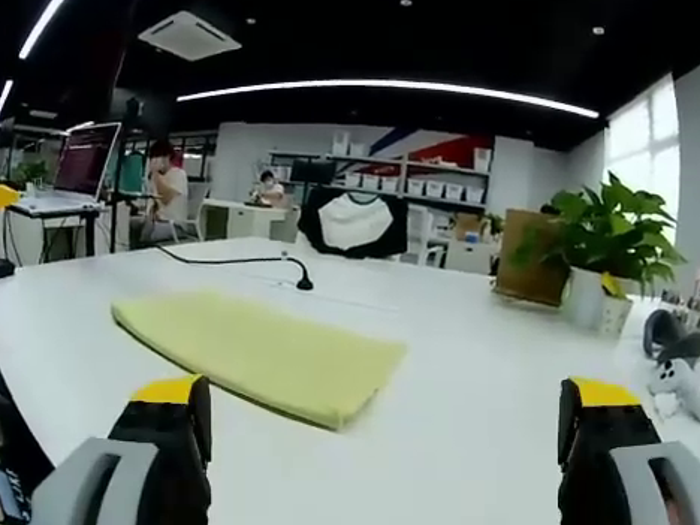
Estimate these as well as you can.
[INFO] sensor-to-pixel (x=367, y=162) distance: 17.0 feet.
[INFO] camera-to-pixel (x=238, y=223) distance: 11.8 feet.
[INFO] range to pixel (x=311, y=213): 4.5 feet.
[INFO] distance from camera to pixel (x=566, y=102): 9.7 feet.
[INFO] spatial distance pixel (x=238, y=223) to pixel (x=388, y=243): 9.2 feet.
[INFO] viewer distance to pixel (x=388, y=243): 4.1 feet.
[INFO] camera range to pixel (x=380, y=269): 3.3 feet.
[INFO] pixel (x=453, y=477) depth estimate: 0.6 feet.
